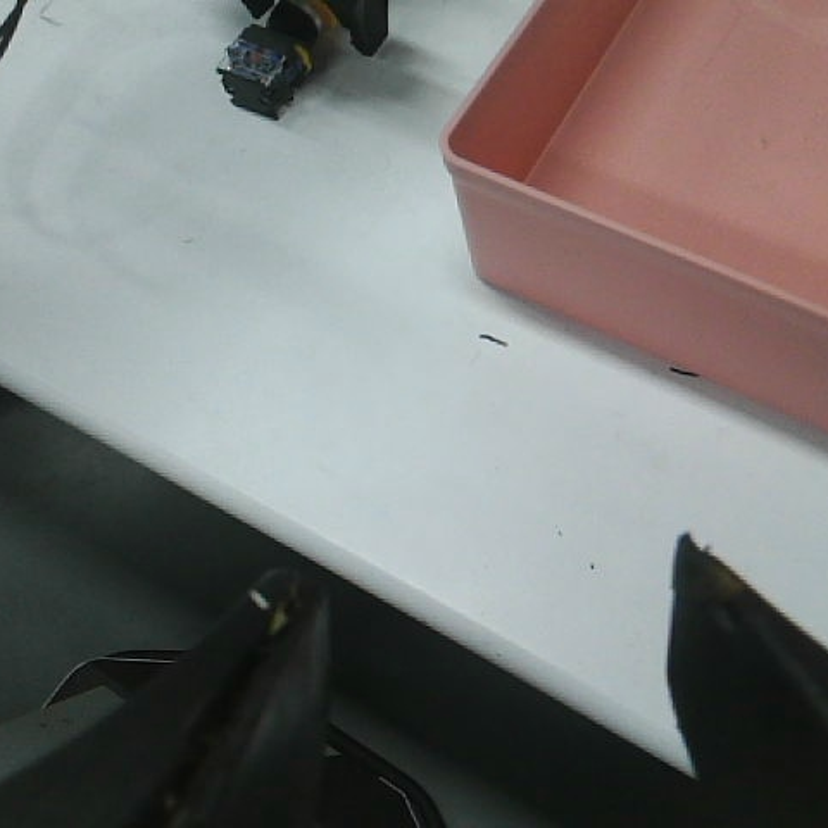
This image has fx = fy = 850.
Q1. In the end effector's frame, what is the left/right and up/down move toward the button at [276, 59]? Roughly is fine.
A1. left 5 in, up 3 in

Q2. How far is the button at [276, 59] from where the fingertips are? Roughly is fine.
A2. 18 in

